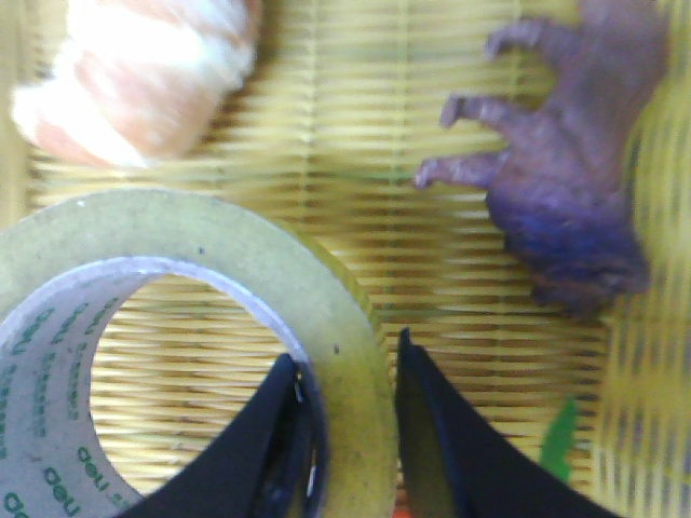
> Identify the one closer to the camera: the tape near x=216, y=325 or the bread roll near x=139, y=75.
the bread roll
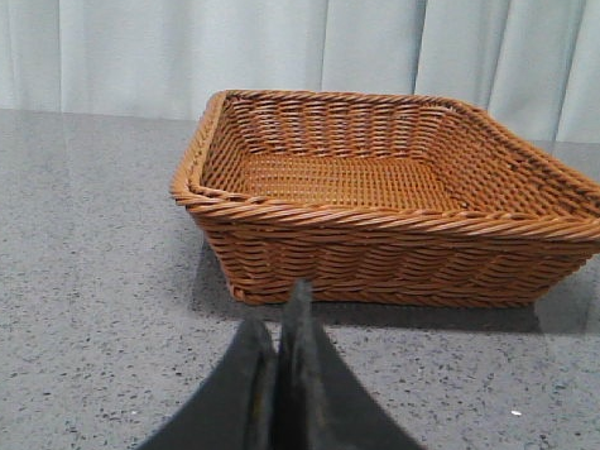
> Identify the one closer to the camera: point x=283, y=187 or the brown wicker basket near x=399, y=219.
the brown wicker basket near x=399, y=219
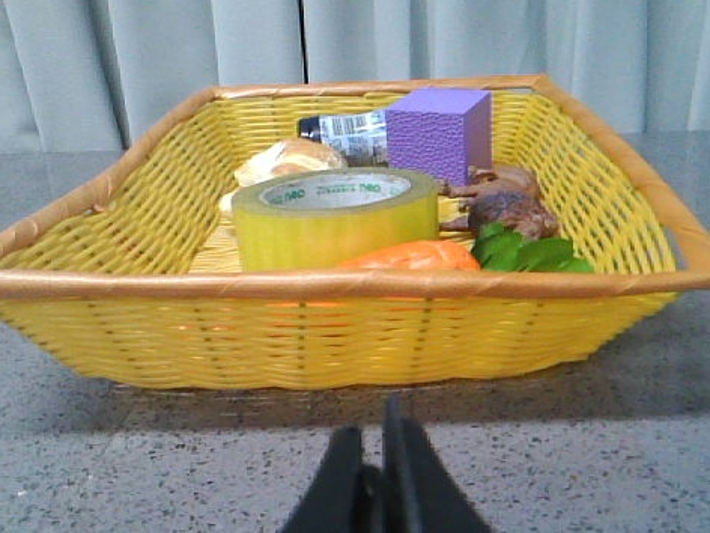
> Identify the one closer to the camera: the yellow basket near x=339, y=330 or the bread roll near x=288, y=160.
the yellow basket
